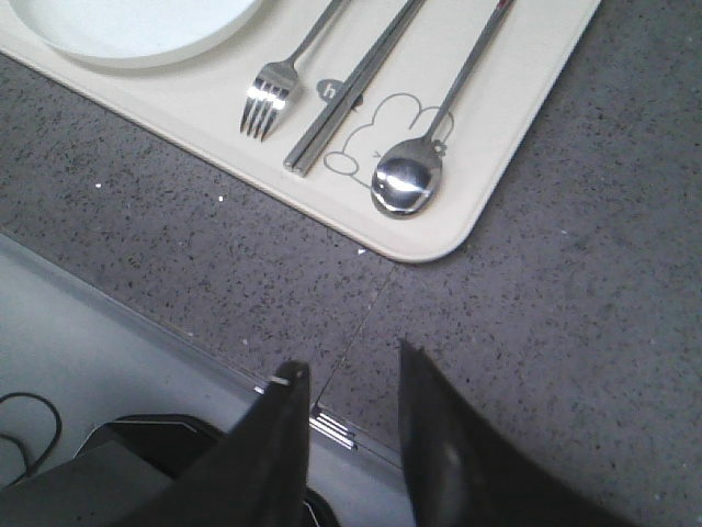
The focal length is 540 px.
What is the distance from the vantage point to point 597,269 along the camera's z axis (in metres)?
0.292

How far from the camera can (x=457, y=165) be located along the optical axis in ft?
1.045

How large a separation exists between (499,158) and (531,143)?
2.7cm

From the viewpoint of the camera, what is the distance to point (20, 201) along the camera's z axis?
318 millimetres

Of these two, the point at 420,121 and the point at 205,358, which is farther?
the point at 420,121

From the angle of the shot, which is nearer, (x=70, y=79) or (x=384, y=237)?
(x=384, y=237)

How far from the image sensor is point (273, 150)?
325 mm

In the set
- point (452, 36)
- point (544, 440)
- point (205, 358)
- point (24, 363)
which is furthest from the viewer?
point (24, 363)

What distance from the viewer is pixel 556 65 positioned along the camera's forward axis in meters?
0.335

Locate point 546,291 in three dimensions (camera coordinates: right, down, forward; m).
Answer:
(0.106, 0.022, 0.288)

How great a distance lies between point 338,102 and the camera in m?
0.333

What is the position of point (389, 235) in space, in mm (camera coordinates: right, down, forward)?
(24, -8, 300)

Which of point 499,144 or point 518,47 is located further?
point 518,47

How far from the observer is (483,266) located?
0.967ft

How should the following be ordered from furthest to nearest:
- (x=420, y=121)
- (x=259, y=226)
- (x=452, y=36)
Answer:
(x=452, y=36) → (x=420, y=121) → (x=259, y=226)

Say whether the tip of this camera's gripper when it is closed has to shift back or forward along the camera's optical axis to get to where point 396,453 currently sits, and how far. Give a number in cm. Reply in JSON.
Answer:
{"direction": "forward", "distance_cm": 14.2}

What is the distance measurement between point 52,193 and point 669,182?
1.171 ft

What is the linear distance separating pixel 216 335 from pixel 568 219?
0.203 metres

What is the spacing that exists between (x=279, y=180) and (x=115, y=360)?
3.147 feet

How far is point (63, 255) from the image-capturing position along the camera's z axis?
304 millimetres

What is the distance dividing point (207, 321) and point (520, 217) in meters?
0.181

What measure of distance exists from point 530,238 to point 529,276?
0.073ft

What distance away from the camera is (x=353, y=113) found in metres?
0.335

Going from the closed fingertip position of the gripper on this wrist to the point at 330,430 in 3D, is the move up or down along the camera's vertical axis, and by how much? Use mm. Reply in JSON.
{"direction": "down", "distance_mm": 56}

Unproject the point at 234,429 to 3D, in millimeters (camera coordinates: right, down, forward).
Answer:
(-18, 28, 85)

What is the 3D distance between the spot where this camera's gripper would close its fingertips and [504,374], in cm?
17.5

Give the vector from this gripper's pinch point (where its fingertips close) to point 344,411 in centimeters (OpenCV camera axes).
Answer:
(-0.4, 4.7, 15.1)
